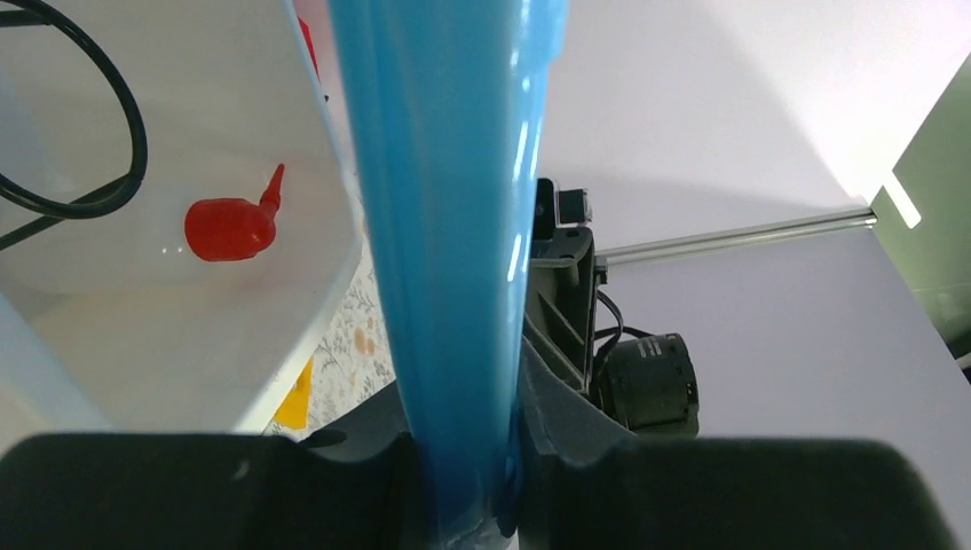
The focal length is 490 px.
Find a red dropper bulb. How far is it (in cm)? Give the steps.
Position in the image: (230, 228)
Endpoints: (188, 245), (279, 204)
Apparent size = √((279 - 188)² + (245 - 204)²) = 100 px
Actual size ≈ 5.0 cm
Depth = focal length × actual size / apparent size = 490 × 5.0 / 100 = 24.5 cm
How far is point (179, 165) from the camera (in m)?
0.305
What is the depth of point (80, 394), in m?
0.124
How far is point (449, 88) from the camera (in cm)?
5.3
